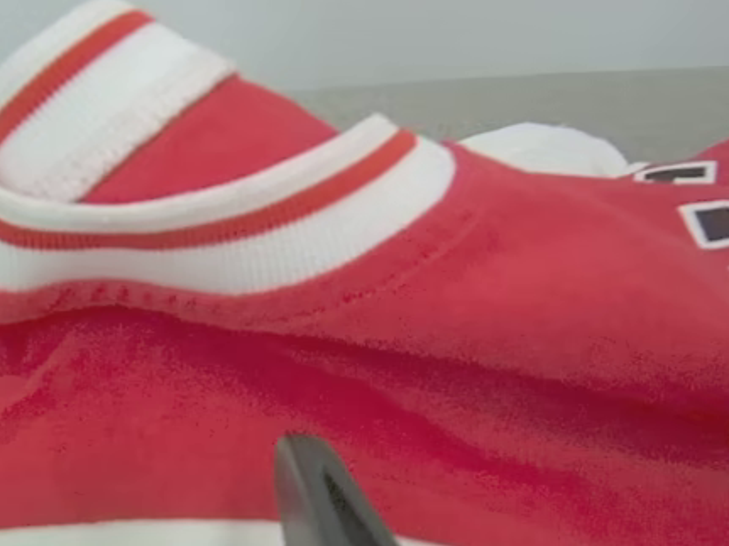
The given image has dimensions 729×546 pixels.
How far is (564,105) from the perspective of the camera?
15.05 inches

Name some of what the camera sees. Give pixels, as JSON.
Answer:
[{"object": "jersey", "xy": [540, 352]}]

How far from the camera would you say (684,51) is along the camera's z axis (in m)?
0.558

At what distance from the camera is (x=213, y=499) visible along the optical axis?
0.423ft

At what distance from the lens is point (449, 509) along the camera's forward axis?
0.135m

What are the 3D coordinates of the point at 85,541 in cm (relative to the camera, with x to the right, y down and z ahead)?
(-4.3, 4.2, 12.1)

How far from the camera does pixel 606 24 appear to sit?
536 mm

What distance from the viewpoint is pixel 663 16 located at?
1.785 ft

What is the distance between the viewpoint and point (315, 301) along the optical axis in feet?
0.412

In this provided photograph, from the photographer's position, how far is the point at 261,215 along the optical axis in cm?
12.3
